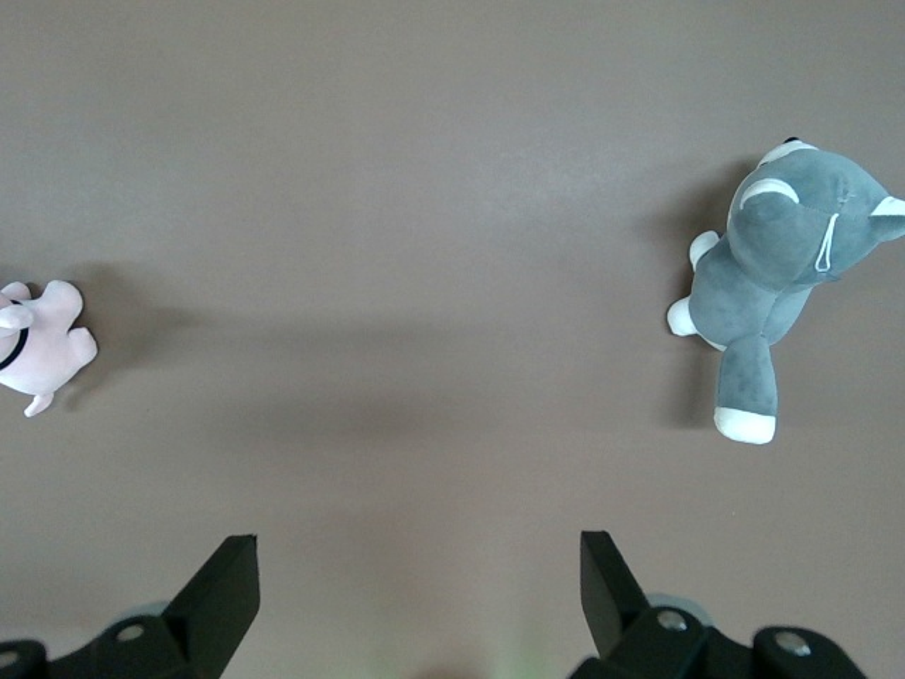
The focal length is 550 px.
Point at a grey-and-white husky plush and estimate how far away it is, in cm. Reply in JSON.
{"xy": [778, 270], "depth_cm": 46.0}
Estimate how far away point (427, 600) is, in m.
0.667
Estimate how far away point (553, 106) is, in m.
0.558
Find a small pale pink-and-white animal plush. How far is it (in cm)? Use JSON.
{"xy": [41, 347], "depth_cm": 55.2}
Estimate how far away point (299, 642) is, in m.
0.682
